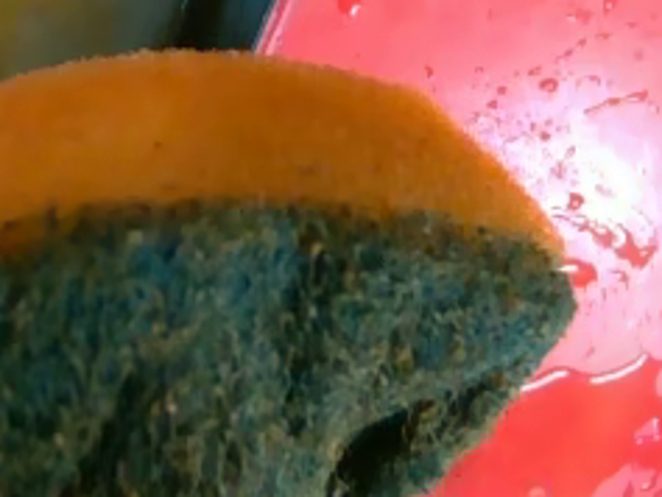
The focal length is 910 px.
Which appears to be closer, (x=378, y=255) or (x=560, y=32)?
(x=378, y=255)

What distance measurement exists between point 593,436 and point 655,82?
0.13 metres

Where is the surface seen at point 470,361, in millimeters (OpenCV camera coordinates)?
(11, 9, 77)

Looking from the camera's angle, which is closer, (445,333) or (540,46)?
(445,333)

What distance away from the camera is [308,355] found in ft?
0.22

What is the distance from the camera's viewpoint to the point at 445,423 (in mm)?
82

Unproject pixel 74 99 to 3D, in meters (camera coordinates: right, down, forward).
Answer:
(-0.021, -0.012, 0.071)

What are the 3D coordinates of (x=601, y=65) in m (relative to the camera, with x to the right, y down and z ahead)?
(0.078, -0.054, 0.278)

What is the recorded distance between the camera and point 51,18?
0.20m

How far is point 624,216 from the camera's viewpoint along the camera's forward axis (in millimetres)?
304

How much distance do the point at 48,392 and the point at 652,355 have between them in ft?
0.99

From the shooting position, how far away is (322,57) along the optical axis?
238 millimetres

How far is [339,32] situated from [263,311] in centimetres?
18.3

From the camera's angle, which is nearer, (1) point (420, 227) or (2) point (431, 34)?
(1) point (420, 227)

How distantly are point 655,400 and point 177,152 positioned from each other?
12.22 inches

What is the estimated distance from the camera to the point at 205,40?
207 millimetres

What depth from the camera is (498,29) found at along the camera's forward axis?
10.17 inches

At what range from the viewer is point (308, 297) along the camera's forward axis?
66 millimetres

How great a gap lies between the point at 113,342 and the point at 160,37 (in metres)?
0.16

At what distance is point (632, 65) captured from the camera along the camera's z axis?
0.28m
